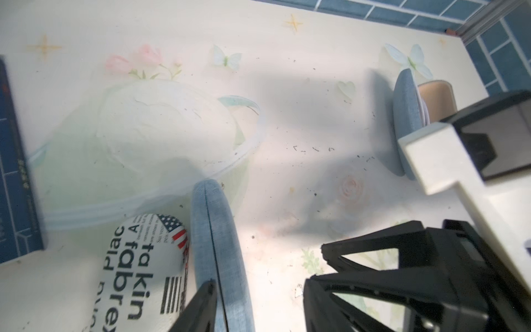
You point straight at the pale flower-print table cover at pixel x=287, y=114 after moving 3.9 centimetres right and 4.2 centimetres up.
Aligning the claw with the open case at pixel x=405, y=123 in the gripper frame takes 20.3 centimetres right and 3.3 centimetres up.
Counting only the direction the gripper points, the pale flower-print table cover is ahead of the jaw tips by 20.4 centimetres.
Measured left/right from the fingertips, the newsprint-pattern case at pixel x=137, y=272 sits 9.1 centimetres left.
